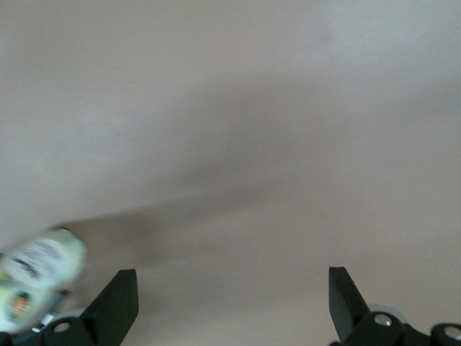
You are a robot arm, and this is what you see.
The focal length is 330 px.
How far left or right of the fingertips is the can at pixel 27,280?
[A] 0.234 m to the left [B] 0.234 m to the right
[A] 0.234 m to the left
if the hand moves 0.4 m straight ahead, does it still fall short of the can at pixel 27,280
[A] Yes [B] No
[B] No
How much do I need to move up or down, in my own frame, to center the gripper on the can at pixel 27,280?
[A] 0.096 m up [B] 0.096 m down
[B] 0.096 m down
